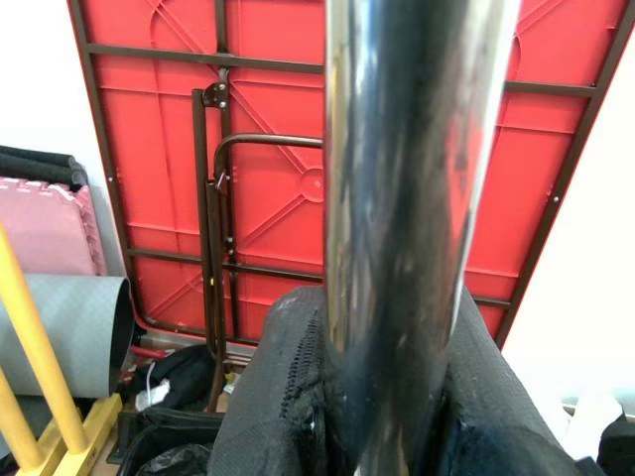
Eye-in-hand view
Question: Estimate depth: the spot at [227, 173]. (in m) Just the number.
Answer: 0.750

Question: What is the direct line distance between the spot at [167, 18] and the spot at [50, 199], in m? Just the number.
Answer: 0.470

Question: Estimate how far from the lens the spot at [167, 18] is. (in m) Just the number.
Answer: 0.656

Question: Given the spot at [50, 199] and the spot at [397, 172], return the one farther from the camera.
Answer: spot at [50, 199]

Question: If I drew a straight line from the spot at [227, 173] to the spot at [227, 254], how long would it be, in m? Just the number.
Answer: 0.178

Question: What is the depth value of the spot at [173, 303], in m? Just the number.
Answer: 0.949

